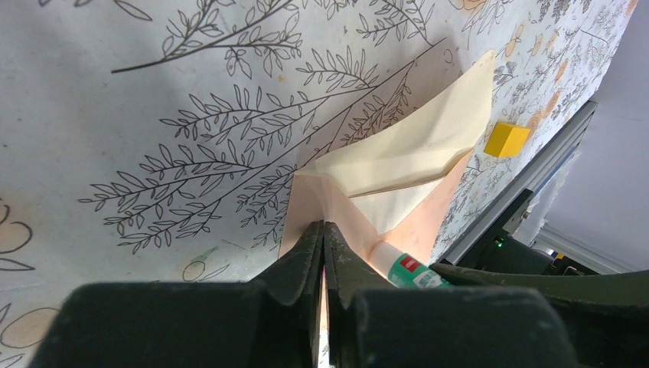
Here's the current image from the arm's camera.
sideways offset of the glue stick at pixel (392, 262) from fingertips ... 4.0 centimetres to the right
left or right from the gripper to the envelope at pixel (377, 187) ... right
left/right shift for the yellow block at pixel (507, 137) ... 13.9 centimetres to the right
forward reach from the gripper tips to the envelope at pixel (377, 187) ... 2.9 centimetres
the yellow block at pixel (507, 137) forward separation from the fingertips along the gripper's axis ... 10.5 centimetres
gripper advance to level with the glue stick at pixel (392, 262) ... 0.7 centimetres
